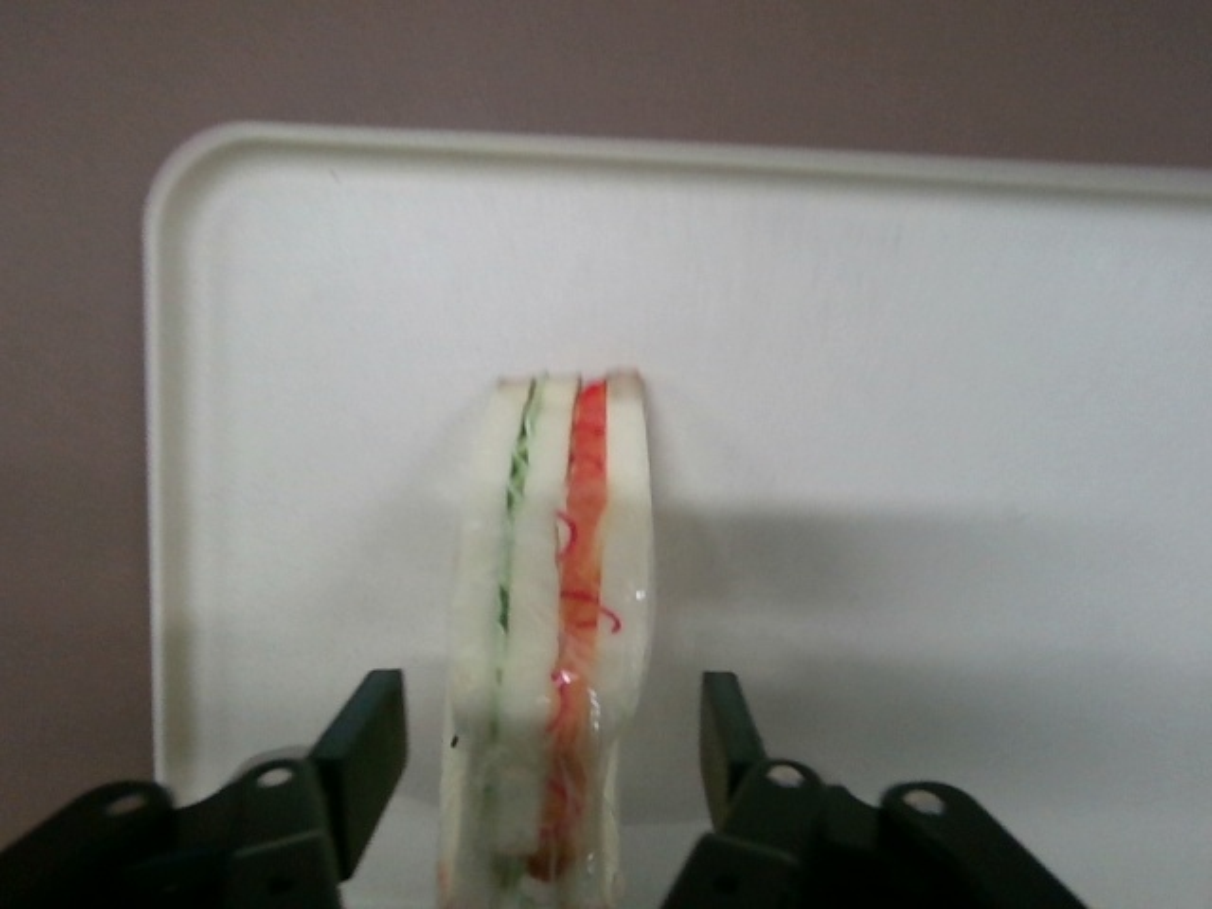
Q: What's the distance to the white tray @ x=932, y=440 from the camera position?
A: As far as I can tell, the white tray @ x=932, y=440 is 23.5 cm from the camera.
